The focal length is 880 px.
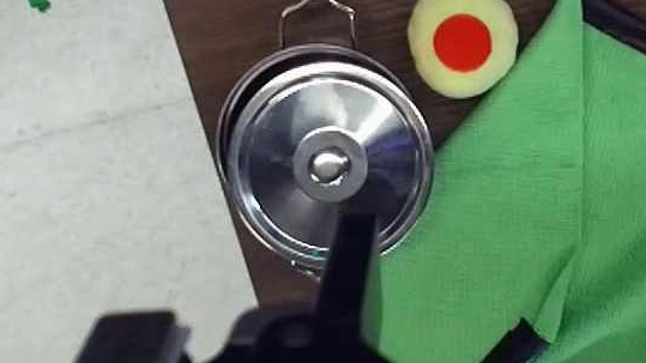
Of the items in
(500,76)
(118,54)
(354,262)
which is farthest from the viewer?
(118,54)

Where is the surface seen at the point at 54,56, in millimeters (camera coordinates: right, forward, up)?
(-352, 1250, 168)

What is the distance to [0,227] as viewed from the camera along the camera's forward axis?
133.2 centimetres

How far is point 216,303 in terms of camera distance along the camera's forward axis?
4.340 feet

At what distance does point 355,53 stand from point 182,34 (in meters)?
0.097

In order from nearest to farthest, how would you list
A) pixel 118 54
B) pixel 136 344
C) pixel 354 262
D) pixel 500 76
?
pixel 136 344 < pixel 354 262 < pixel 500 76 < pixel 118 54

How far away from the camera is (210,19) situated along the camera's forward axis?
1.510 feet

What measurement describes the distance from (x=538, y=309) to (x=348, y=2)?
18.8cm

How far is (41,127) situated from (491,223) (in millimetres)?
952

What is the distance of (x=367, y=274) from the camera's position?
0.440 ft

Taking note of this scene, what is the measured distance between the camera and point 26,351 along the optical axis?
1.379 m

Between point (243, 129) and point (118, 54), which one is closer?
point (243, 129)

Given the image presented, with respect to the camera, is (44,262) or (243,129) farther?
(44,262)

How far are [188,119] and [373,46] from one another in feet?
2.712

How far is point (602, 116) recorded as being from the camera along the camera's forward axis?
434 mm

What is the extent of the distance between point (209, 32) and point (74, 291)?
956 mm

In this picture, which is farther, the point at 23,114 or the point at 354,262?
the point at 23,114

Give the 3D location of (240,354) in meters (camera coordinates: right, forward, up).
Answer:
(-0.010, 0.120, -0.023)

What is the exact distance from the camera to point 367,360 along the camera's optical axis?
0.110 meters

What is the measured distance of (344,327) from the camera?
0.122 metres

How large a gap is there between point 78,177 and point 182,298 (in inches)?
8.78

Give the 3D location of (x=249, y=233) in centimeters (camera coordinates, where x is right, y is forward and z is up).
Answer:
(-3.8, 49.0, -2.8)

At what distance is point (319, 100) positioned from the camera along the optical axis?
0.431 metres
